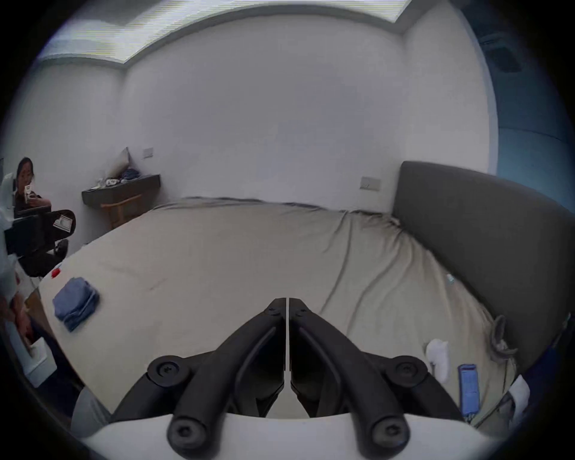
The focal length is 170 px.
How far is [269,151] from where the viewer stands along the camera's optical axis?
126.4 cm

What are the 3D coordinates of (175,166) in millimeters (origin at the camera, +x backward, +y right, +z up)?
(-1361, -1089, 621)

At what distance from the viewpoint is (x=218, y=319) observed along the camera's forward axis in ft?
1.22

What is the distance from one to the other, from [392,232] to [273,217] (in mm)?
808

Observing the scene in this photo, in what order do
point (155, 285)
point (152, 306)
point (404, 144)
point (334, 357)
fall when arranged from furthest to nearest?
point (404, 144)
point (155, 285)
point (152, 306)
point (334, 357)

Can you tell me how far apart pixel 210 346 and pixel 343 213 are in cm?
123.8

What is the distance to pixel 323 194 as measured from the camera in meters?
1.36

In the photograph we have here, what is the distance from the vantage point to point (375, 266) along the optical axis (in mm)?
639

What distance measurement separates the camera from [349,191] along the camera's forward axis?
132.8 centimetres

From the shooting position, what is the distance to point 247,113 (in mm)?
1146

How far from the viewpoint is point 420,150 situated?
41.90 inches

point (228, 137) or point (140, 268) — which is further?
point (228, 137)

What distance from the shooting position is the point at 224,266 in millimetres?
580

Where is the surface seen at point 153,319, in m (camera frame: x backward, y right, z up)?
(-0.319, -0.354, -0.235)

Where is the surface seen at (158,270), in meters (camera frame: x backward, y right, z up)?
(-0.496, -0.470, -0.147)

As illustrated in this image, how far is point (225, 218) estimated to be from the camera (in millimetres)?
1013

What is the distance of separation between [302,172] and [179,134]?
1228 millimetres

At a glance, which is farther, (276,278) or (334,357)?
(276,278)

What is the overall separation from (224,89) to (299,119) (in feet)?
2.36

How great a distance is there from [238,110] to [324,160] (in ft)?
2.71

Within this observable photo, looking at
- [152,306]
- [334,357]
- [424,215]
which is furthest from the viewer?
[424,215]

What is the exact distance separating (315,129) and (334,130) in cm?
15.2

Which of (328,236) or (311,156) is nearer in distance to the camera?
(328,236)
